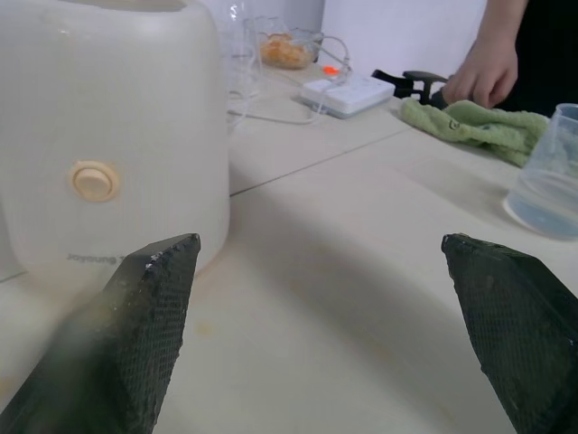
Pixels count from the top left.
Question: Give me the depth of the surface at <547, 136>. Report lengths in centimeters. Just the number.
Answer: 34.7

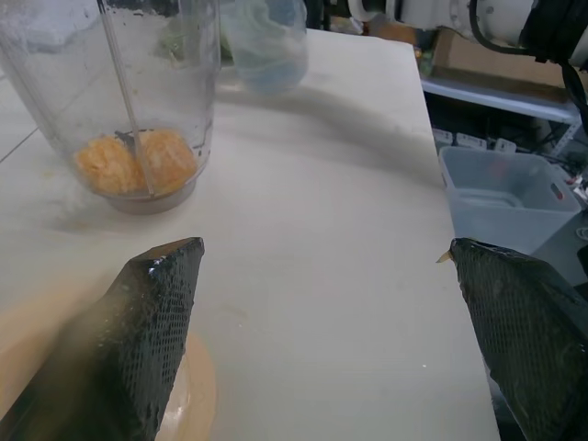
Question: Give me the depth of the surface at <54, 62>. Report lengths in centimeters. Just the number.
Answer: 17.2

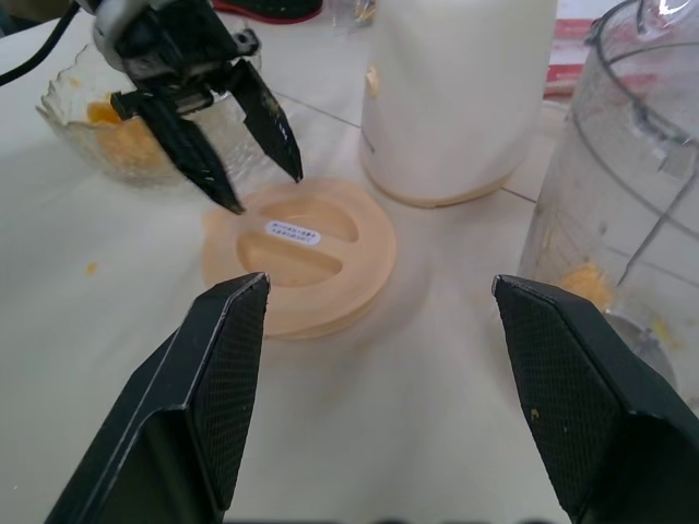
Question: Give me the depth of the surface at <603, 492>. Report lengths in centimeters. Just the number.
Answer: 6.2

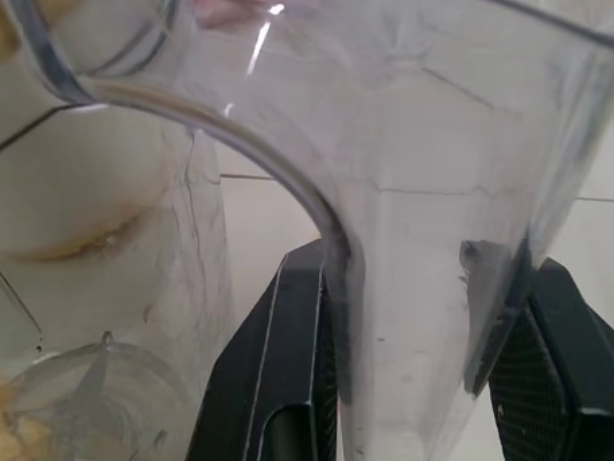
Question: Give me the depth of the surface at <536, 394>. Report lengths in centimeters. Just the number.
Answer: 6.5

